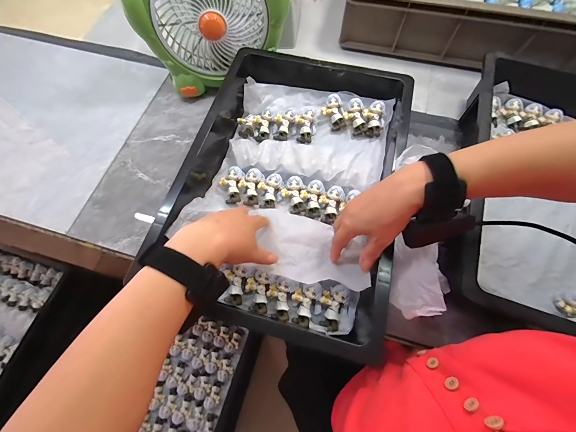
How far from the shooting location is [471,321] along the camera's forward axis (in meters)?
0.36

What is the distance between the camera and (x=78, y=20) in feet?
2.05

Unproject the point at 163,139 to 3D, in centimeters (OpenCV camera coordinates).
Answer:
(-23.2, -14.2, 50.7)

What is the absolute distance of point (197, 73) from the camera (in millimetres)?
505

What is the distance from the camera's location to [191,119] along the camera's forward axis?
0.53 m

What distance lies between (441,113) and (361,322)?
428mm

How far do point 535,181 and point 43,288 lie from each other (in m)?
1.11

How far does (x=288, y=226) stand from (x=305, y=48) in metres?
0.43

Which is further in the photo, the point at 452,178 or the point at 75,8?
the point at 75,8

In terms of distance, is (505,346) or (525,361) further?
(505,346)

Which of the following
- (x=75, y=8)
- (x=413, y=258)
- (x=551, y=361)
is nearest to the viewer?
(x=551, y=361)

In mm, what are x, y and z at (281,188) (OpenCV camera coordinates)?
(-11, -46, 453)

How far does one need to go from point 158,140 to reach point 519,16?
25.35 inches

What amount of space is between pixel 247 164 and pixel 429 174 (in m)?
0.29

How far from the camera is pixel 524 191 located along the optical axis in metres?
0.25

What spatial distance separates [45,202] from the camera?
1.474 feet

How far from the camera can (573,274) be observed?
390 millimetres

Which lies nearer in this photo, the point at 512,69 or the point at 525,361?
the point at 525,361

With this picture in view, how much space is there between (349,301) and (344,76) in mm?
396

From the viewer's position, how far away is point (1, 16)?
0.62 m

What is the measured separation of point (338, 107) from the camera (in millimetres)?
482

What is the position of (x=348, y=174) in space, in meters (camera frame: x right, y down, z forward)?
(0.099, -0.069, 0.450)

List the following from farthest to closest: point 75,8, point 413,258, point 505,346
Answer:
1. point 75,8
2. point 413,258
3. point 505,346
